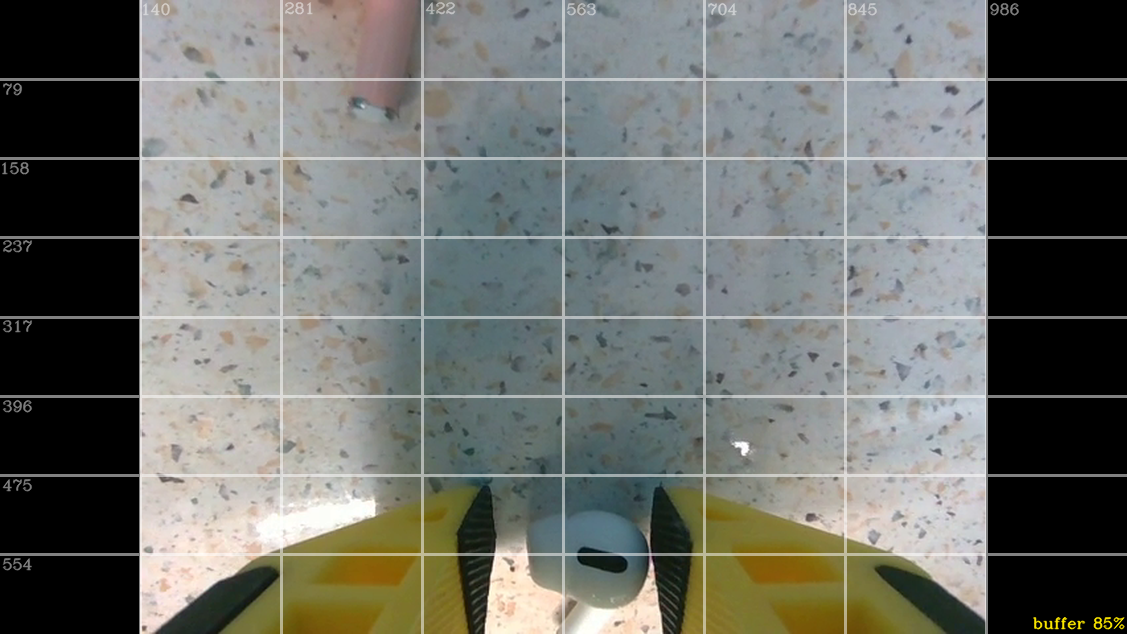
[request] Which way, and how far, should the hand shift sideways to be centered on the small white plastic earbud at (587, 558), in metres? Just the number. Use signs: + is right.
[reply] 0.002
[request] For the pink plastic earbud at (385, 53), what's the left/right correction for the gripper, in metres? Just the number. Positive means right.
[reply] -0.026
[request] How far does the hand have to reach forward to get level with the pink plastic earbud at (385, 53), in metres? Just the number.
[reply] 0.010
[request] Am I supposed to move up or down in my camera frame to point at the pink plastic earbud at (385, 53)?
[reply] up
